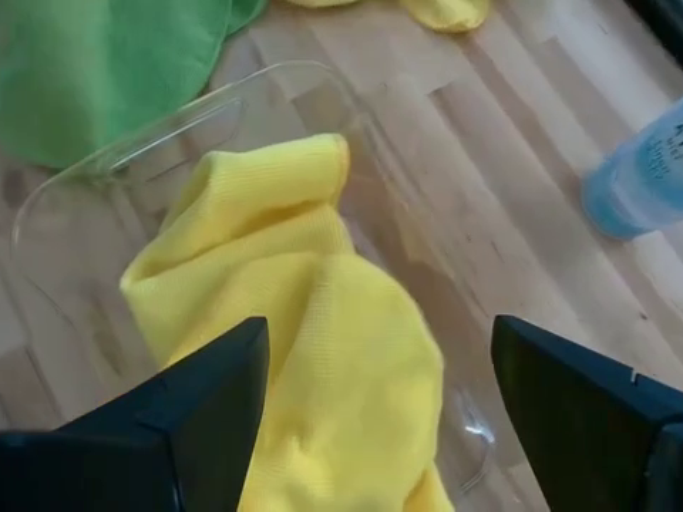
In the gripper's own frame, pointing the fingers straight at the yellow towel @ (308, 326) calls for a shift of 26mm left and 48mm down.
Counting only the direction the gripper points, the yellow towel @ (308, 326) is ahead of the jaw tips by 92mm.
